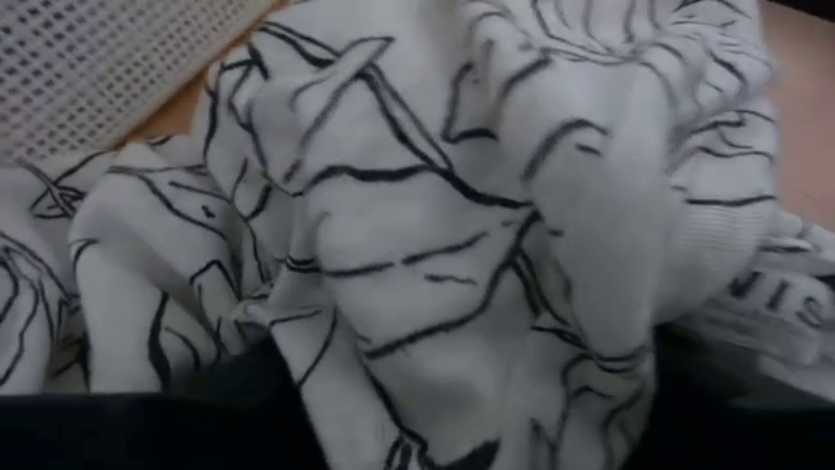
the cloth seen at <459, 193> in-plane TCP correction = 0 centimetres left / 4 centimetres up
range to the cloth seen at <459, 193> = 7 centimetres
